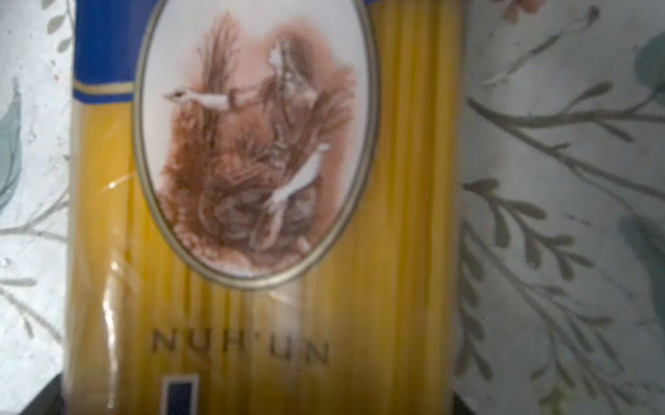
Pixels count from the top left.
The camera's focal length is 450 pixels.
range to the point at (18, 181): 9.2cm
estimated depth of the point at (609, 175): 10.9cm
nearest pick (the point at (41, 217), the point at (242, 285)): the point at (242, 285)
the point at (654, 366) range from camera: 11.3cm
